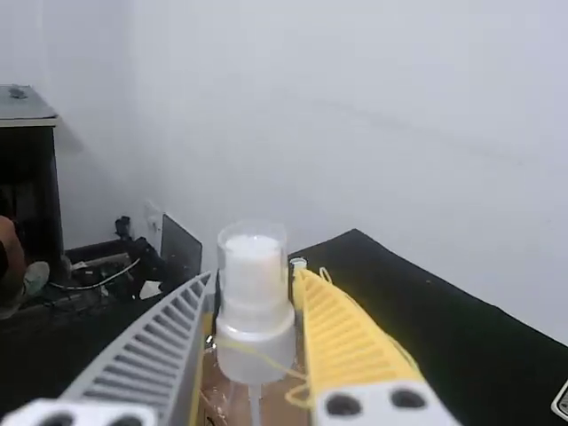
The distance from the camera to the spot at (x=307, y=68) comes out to 893 millimetres.
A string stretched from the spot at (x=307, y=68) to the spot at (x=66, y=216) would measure 1328 millimetres.
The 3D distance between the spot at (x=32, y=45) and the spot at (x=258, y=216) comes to 1207 millimetres.
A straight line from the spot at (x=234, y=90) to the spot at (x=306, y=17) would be 300 millimetres long.
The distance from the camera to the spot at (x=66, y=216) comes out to 1739 millimetres.
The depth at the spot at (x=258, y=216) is 1127 millimetres.
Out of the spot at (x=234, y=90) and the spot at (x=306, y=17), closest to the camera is the spot at (x=306, y=17).
